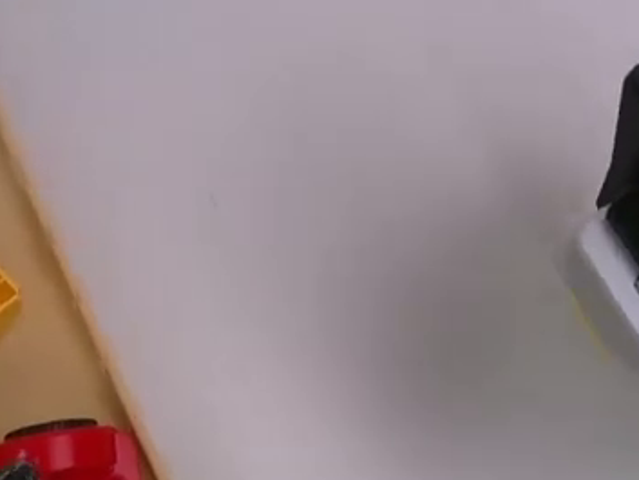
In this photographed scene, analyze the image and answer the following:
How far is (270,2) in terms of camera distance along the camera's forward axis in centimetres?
31.8

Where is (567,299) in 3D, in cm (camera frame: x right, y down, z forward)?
(10.7, 2.6, 29.5)

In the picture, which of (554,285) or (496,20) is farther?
(496,20)

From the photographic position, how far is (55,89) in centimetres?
28.3

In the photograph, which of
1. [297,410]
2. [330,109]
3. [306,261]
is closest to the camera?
[297,410]

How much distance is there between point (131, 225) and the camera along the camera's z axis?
27.0cm

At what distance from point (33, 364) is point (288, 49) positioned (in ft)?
0.538

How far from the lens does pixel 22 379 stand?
24.0 cm

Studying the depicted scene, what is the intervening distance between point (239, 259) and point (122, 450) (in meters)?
0.084

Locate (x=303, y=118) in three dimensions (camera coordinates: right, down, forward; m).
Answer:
(-0.006, -0.051, 0.300)

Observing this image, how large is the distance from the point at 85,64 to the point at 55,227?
0.070 meters

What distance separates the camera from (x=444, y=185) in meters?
0.303

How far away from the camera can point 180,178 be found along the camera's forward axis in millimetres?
280

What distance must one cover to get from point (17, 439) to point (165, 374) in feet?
0.182

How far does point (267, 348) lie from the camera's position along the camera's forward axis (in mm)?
263

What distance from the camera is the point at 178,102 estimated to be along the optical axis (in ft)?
0.957

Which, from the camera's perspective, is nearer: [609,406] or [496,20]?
[609,406]

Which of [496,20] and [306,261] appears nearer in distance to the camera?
[306,261]

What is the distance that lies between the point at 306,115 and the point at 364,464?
0.472ft

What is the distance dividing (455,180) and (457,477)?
4.88 inches

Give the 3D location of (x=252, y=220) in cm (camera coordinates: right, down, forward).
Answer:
(-2.6, -0.8, 28.0)

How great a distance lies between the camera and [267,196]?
28.5 cm

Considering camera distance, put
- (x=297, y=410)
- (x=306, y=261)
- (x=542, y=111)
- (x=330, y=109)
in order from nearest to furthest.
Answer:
(x=297, y=410) < (x=306, y=261) < (x=330, y=109) < (x=542, y=111)
